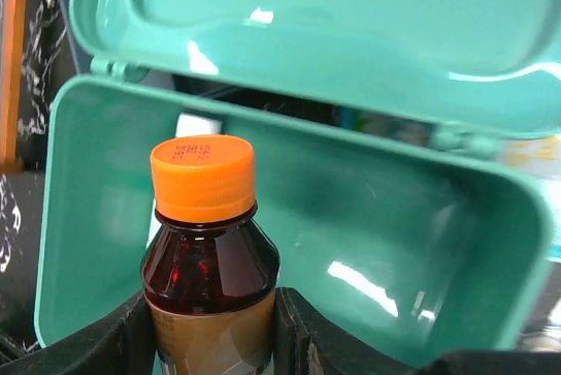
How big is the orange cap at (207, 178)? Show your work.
True size ≈ 2.7 cm
Endpoints: (153, 183), (254, 175)
Size in the image = √((254 - 153)² + (183 - 175)²) = 101 px
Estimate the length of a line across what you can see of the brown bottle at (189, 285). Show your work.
True size ≈ 3.9 cm
Endpoints: (143, 285), (274, 285)
Size in the image = 274 - 143 = 131 px
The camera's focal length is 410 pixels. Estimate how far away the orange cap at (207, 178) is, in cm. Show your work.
Distance from the camera = focal length × true size / size in the image = 410 × 2.7 / 101 = 11.0 cm
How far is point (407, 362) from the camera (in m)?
0.271
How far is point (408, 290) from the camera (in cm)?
26.4
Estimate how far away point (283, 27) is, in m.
0.166
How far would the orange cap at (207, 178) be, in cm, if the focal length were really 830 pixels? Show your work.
Distance from the camera = focal length × true size / size in the image = 830 × 2.7 / 101 = 22.2 cm
